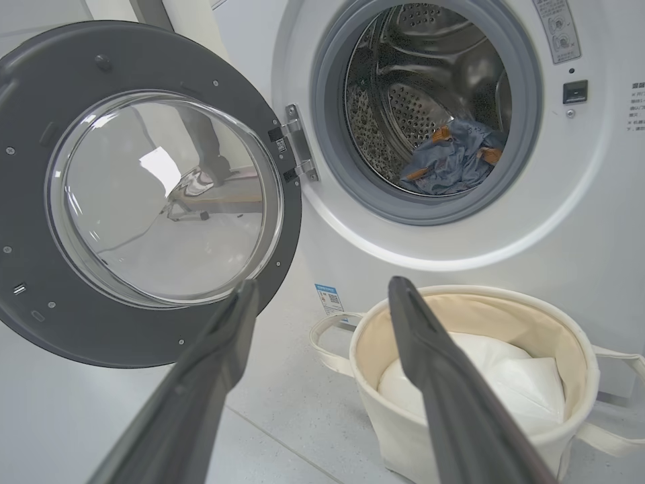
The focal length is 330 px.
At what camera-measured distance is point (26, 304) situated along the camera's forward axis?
0.353 m

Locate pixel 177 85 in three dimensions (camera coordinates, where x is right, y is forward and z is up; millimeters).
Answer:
(-192, 435, 208)

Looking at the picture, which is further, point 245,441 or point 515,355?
point 245,441

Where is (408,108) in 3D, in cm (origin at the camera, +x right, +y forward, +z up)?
(21.3, 81.6, 33.0)

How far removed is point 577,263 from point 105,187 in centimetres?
59.6

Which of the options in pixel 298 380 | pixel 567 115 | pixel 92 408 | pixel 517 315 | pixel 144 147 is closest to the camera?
pixel 567 115

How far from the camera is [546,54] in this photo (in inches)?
13.33

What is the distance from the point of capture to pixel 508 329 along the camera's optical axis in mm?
512

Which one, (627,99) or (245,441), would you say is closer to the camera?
(627,99)

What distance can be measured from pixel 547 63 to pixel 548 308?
306mm

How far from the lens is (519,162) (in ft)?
1.343

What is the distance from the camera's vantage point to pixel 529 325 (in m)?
0.485

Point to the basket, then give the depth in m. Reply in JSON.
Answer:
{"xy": [500, 296], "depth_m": 0.501}

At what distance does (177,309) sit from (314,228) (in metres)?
0.321

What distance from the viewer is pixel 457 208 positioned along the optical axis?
496 millimetres

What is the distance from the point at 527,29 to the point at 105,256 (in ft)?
1.788

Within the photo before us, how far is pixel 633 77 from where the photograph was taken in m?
0.295

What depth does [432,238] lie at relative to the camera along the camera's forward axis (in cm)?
55.6
